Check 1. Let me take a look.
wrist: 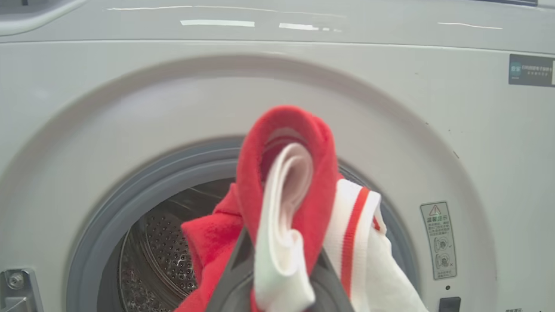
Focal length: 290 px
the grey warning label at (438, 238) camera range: 9.6 inches.
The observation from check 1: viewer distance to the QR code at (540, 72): 8.8 inches.
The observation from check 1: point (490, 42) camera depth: 8.4 inches.
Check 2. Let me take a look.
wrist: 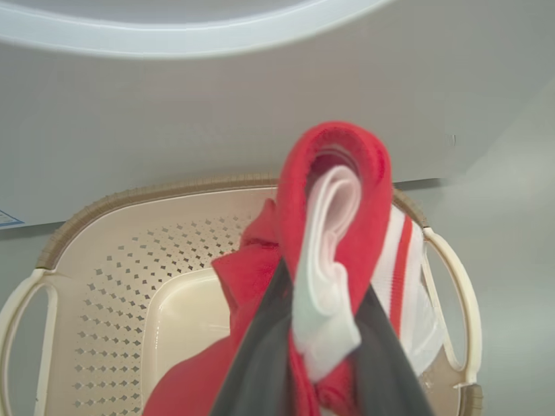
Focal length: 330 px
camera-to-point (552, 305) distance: 13.3 inches.
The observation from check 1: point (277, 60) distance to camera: 7.6 inches.
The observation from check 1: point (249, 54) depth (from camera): 7.4 inches.
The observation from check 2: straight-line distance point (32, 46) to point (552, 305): 19.7 inches.
